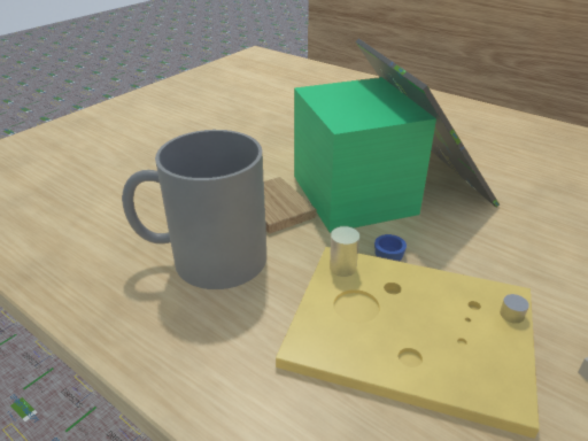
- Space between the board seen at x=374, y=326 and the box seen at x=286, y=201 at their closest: 5.7 centimetres
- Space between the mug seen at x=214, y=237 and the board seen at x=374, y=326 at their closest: 5.0 centimetres
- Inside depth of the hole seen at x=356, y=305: 0.4 centimetres
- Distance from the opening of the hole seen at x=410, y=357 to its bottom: 0.5 centimetres
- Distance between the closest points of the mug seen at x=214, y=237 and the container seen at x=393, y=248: 10.3 centimetres
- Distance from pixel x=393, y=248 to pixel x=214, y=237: 18.1 centimetres
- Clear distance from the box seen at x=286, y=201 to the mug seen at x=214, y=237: 1.4 centimetres
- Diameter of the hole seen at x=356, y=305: 3.8 centimetres
